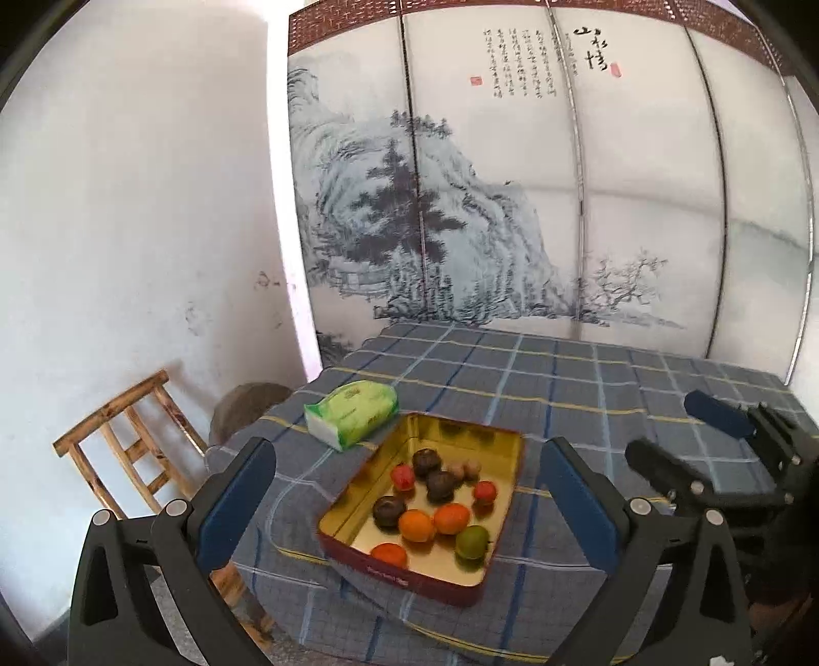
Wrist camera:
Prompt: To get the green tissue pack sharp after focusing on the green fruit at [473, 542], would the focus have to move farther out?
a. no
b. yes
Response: b

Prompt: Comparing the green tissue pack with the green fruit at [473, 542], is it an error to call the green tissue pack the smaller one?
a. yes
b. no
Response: a

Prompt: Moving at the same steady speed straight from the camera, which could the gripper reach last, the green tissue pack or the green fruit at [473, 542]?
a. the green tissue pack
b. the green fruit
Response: a

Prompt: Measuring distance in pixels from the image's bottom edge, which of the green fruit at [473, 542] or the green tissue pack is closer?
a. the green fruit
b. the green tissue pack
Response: a

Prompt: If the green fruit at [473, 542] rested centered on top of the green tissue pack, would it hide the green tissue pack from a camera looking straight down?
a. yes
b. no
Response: b

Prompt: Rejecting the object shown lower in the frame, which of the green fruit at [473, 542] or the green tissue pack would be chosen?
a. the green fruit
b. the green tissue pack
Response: b

